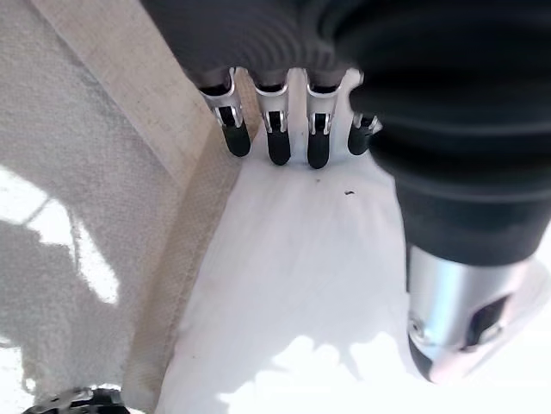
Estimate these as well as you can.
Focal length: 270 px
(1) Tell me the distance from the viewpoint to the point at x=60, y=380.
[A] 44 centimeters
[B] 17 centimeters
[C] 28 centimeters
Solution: B
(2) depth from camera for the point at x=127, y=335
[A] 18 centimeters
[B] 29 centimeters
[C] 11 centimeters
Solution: A
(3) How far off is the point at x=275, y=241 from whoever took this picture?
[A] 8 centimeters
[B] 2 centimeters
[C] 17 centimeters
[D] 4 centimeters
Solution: C
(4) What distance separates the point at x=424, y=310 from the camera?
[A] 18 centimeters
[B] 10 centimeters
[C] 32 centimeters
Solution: B
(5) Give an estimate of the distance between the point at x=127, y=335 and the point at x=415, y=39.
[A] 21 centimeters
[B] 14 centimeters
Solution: A
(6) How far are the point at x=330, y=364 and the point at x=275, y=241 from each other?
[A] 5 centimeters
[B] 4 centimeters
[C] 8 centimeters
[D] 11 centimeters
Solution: C
